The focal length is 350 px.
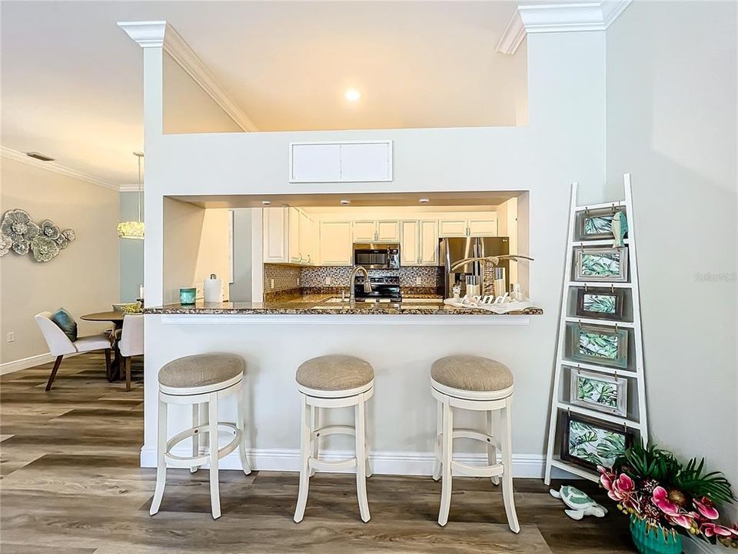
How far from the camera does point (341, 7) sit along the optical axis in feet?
6.58

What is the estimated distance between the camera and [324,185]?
2238 mm

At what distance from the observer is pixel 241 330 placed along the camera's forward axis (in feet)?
7.48

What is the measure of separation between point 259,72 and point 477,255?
318 cm

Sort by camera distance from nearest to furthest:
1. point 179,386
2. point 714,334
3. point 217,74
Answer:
point 714,334, point 179,386, point 217,74

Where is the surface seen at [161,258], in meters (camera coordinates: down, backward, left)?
(-0.12, -2.28, 1.33)

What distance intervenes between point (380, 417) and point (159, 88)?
2.53 metres

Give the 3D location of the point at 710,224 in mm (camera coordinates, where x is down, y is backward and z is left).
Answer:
(-220, -1484, -1430)

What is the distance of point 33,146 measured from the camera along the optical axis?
4180 millimetres

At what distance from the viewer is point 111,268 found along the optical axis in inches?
227

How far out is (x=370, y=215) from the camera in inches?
210

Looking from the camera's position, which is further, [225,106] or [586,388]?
[225,106]

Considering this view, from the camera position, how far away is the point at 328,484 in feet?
7.00

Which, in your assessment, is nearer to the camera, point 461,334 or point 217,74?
point 461,334

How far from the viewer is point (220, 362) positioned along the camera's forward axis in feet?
6.54

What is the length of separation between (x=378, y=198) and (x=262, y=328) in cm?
114

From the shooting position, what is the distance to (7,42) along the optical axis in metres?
2.35

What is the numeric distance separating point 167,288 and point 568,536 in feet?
8.63

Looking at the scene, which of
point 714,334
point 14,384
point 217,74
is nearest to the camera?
point 714,334

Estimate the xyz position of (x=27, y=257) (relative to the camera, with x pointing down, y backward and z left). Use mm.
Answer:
(-252, -4566, 4400)

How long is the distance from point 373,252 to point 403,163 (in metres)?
2.96

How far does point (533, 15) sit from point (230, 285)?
3.91 meters

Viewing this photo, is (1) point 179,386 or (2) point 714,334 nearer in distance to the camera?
(2) point 714,334
